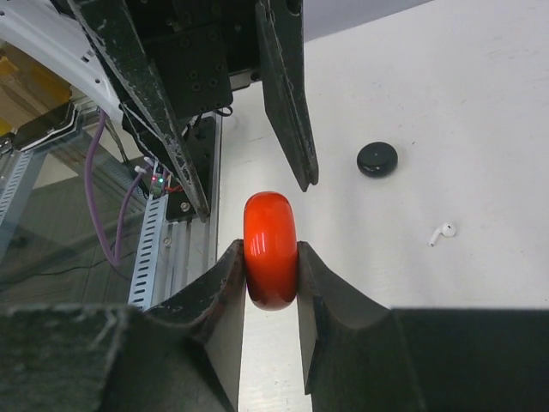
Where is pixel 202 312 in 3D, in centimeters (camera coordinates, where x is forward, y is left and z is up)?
(7.1, 1.6, -2.2)

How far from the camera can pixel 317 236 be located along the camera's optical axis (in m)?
0.400

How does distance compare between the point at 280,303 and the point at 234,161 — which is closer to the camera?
the point at 280,303

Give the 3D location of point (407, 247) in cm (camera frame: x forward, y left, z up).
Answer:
(35.9, -14.1, -4.2)

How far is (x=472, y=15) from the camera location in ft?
1.671

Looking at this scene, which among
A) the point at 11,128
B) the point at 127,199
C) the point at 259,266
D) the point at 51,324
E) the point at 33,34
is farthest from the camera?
the point at 11,128

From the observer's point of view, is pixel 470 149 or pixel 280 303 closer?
pixel 280 303

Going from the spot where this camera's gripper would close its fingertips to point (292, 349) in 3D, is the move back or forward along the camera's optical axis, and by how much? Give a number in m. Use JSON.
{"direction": "forward", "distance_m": 0.193}

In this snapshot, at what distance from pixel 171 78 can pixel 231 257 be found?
11.2 cm

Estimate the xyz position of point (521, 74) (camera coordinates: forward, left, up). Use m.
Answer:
(0.426, -0.316, 0.173)

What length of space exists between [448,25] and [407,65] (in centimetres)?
10.3

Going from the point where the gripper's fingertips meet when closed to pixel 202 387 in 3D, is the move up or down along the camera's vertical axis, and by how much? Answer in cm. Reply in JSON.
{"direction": "down", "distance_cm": 1.7}

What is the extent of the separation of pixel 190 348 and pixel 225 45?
0.550 ft

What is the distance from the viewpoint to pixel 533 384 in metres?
0.030

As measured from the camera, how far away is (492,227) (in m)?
0.341

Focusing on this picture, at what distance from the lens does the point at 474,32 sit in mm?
490

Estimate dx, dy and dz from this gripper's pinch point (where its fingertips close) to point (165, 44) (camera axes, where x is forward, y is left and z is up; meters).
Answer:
(0.014, 0.053, 0.098)

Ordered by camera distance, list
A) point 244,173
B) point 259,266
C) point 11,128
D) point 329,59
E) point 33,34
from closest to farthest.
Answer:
1. point 259,266
2. point 33,34
3. point 244,173
4. point 329,59
5. point 11,128

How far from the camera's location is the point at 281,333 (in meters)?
0.355

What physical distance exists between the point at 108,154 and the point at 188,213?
0.285 metres

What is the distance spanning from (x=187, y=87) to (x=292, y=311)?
26.2 centimetres

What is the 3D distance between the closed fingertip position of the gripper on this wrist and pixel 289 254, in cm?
2.9

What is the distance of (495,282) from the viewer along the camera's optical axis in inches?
12.38

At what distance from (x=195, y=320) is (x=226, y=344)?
0.019 metres

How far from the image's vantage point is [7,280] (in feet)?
1.855

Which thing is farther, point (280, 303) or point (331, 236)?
point (331, 236)

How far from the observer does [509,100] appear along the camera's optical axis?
411 mm
